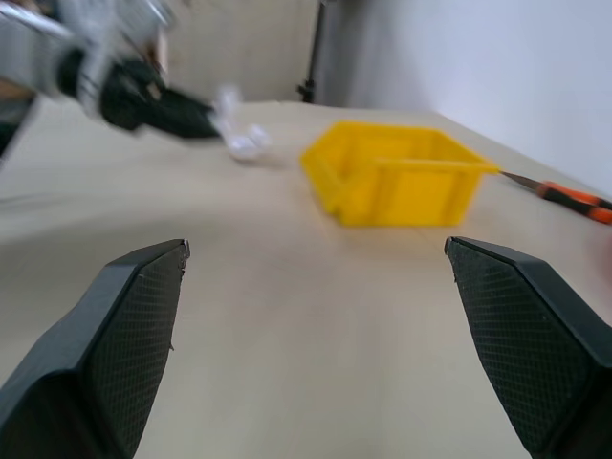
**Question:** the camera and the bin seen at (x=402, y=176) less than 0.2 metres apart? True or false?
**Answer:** false

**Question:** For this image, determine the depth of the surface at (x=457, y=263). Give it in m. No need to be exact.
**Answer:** Close to 0.10 metres.

